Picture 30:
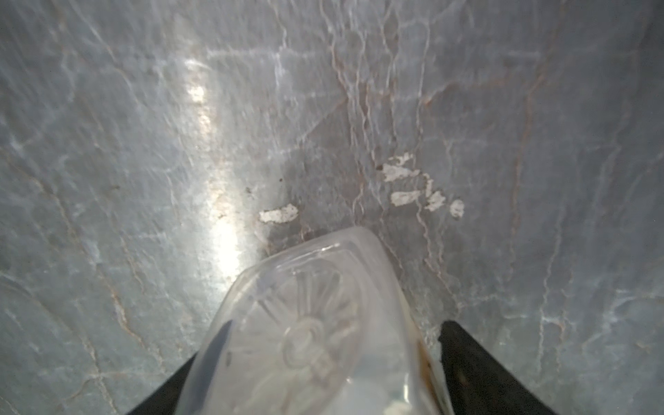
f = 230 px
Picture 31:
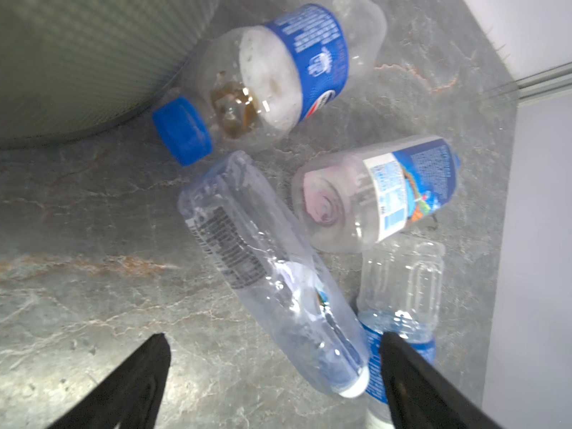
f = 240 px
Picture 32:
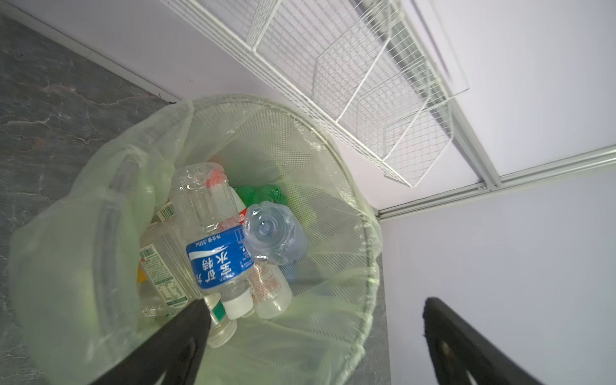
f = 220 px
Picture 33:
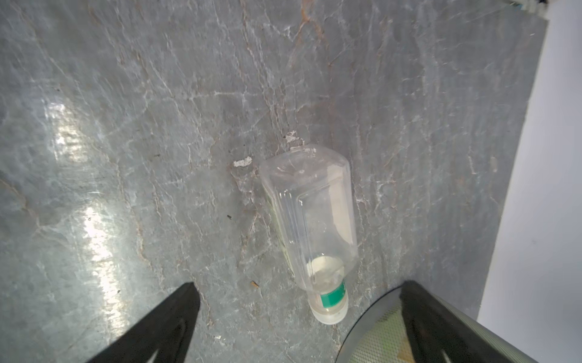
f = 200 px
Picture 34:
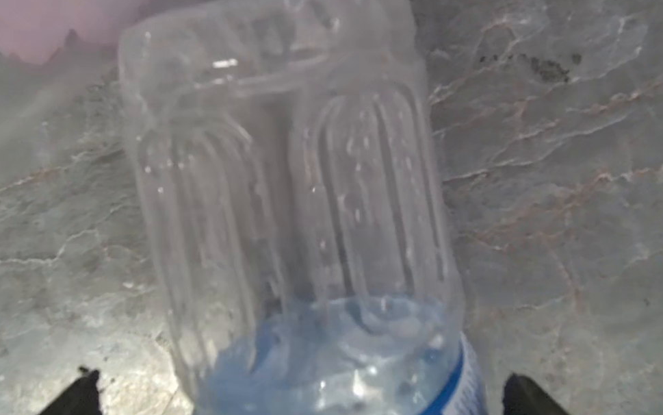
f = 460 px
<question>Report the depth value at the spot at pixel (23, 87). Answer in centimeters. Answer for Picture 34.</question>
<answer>12.5</answer>
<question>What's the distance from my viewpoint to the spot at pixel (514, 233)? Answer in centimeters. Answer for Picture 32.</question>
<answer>60.1</answer>
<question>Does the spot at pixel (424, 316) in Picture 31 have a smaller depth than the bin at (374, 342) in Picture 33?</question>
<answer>yes</answer>
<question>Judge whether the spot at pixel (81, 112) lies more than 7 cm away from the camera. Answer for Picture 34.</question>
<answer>yes</answer>
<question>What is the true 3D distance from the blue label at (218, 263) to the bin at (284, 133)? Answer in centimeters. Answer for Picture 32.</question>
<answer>15.3</answer>
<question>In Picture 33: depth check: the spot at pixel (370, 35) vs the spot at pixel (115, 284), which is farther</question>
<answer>spot at pixel (370, 35)</answer>
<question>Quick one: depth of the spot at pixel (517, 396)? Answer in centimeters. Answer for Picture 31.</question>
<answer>39.0</answer>
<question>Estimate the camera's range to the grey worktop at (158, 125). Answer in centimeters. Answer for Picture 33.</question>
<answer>14.4</answer>
